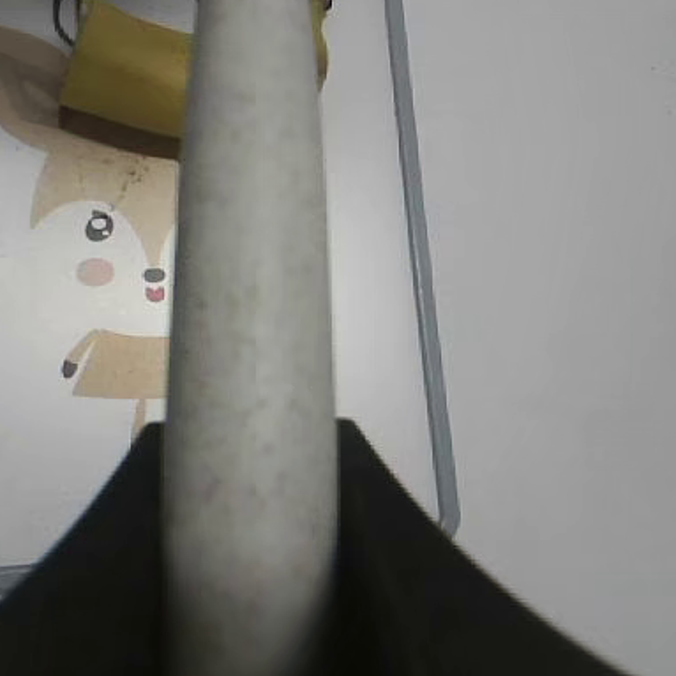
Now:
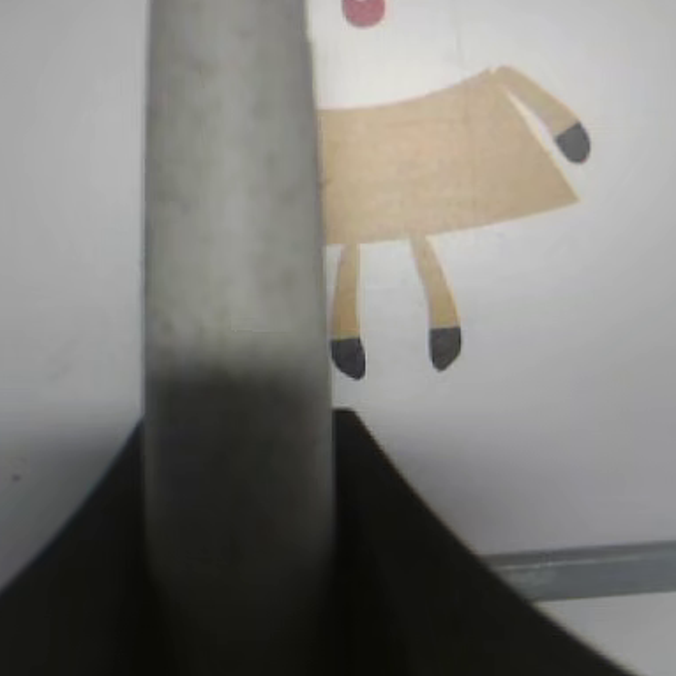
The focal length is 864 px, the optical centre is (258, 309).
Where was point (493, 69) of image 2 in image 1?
hidden
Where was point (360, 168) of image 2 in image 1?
[150, 361]
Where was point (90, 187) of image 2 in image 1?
[22, 361]
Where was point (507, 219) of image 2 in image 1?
hidden
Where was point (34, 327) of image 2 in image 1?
out of view
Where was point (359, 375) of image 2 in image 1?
hidden
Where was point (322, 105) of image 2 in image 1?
[135, 333]
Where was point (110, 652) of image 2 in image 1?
on the gripper
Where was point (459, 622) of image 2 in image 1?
on the gripper
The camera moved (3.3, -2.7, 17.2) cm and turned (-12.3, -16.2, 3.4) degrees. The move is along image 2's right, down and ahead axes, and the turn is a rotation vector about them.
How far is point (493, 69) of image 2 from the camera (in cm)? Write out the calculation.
Same point in image 1: hidden, so can't triangulate
Estimated depth ≈ 13.7 cm
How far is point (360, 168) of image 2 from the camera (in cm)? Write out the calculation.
Same point in image 1: (150, 361)
Lens distortion: small
Without the rotation = (150, 361) rotated by (12.3, 16.2, -3.4) degrees = (395, 172)
Shift in x = 395 − 360 = 35 px
Pixels from centre = 395 − 258 = 137 px
Depth = (focal length × move right − pixels from centre × move ahead) / shift = (864 × 3.3 − 137 × 17.2) / 35 = (2851.2 − 2356.4) / 35 = 494.8 / 35 = 14.1 cm
